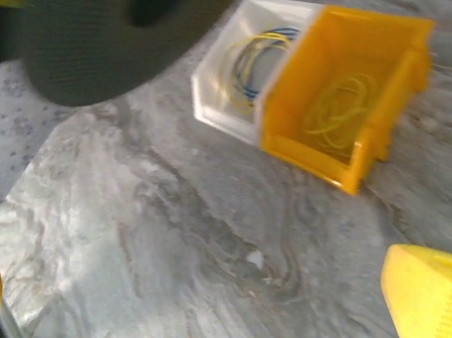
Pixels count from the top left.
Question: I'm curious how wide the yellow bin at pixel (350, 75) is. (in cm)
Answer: ~12.7 cm

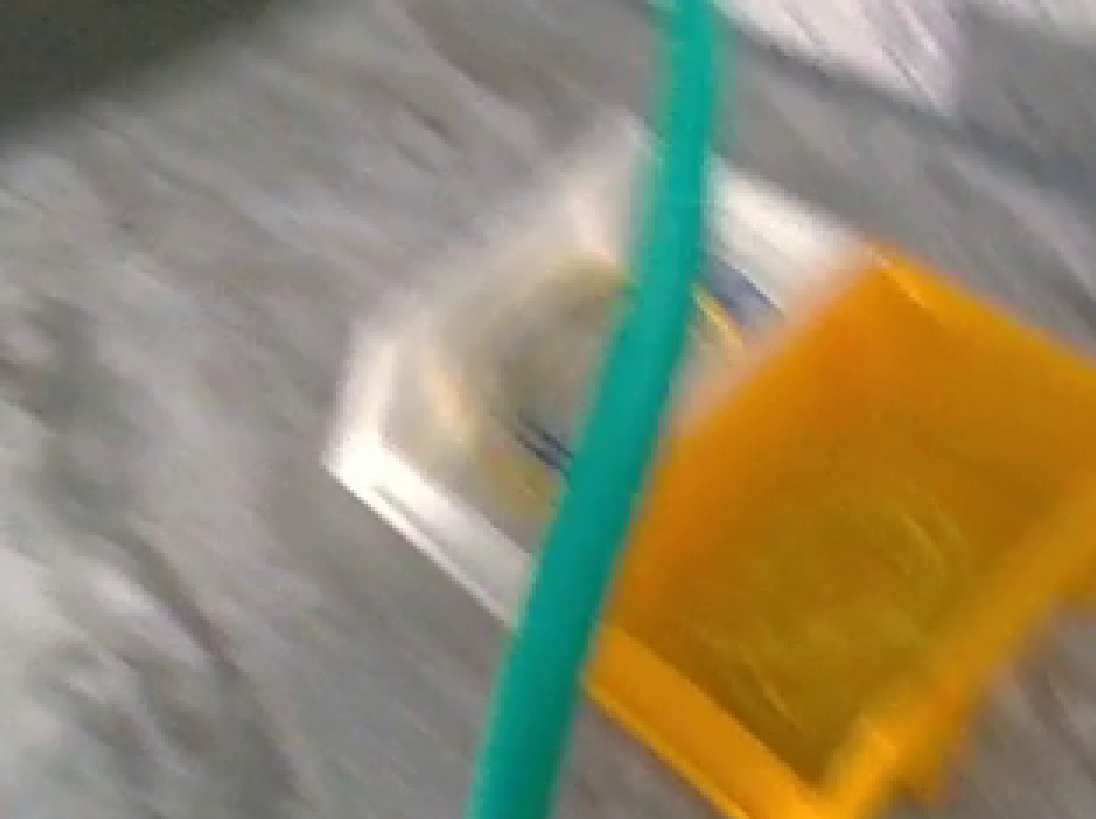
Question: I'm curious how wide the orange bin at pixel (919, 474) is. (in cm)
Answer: ~12.3 cm

